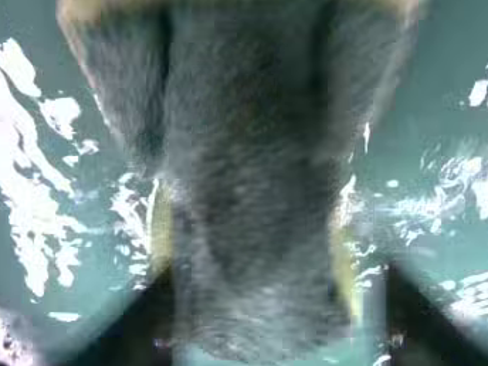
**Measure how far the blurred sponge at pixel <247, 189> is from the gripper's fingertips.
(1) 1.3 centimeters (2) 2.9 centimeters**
(2) 2.9 centimeters

